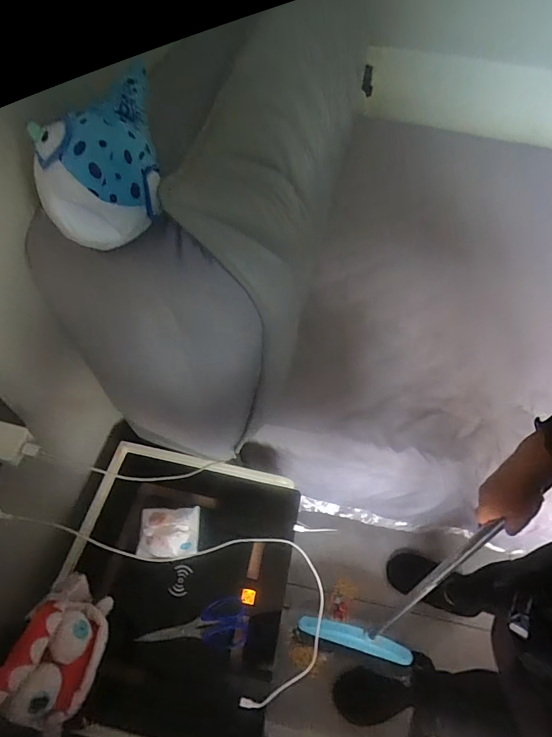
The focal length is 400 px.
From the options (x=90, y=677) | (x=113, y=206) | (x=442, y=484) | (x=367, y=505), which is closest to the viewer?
(x=113, y=206)

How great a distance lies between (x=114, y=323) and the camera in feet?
1.605

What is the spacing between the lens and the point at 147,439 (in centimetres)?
86.0

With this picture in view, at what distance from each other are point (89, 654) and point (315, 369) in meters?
0.784

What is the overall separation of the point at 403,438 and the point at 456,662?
0.583 metres

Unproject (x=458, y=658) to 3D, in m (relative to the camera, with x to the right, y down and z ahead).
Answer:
(0.458, 0.730, 1.018)

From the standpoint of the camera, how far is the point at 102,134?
1.259ft

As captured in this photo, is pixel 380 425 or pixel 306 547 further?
pixel 306 547

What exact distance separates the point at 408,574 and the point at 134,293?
3.602 ft

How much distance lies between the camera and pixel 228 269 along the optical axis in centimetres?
45.7

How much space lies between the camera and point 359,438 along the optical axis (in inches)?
37.86

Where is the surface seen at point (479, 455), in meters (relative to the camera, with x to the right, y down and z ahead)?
(0.480, 0.205, 0.956)

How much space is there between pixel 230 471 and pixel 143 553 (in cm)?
21.8

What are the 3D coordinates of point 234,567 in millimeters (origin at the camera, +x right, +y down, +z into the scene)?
(-88, 418, 848)

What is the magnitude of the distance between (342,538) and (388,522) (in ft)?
0.462

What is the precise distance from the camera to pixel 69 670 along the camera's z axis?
0.525 metres

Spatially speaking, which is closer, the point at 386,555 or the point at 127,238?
the point at 127,238

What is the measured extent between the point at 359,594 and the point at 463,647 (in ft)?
0.900

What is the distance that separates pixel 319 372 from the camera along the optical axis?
1.134m

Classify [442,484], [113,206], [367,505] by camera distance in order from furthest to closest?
[367,505]
[442,484]
[113,206]

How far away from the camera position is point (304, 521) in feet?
3.859

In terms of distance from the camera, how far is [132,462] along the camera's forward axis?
847 mm

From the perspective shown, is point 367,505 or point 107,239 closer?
point 107,239
